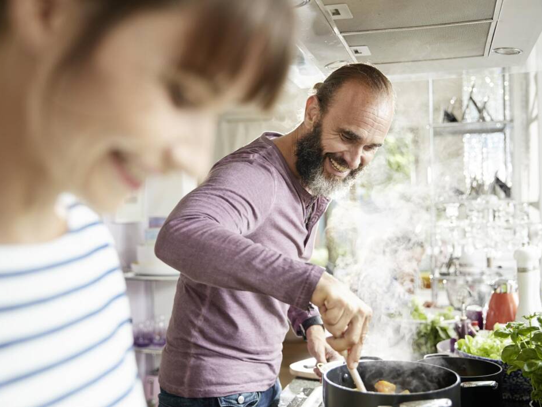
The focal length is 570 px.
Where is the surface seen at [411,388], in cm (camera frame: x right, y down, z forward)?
(27, 36, 110)

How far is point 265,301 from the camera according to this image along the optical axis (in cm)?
133

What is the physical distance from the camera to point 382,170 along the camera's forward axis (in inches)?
249

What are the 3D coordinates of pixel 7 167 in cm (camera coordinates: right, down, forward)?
(-19, -3, 41)

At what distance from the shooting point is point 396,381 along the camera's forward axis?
1.10 meters

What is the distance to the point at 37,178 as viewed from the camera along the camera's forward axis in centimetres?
41

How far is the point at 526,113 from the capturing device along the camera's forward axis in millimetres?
4593

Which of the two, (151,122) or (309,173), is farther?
(309,173)

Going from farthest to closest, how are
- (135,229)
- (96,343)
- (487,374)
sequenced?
(135,229)
(487,374)
(96,343)

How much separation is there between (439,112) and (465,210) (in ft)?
7.69

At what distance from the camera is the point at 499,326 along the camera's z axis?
5.12 feet

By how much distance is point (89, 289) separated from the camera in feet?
2.12

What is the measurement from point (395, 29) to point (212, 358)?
2.83 feet

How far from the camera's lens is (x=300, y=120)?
1.83 meters

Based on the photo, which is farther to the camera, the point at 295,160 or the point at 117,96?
the point at 295,160

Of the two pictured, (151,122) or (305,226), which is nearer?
(151,122)

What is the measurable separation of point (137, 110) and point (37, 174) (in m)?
0.10

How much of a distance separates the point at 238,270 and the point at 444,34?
86cm

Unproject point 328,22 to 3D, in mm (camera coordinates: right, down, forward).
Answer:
(127, -403, 1269)

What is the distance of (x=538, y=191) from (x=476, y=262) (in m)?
0.91

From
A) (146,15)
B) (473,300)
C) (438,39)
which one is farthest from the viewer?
(473,300)

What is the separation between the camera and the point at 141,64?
34cm

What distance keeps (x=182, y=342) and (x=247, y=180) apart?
0.42 metres
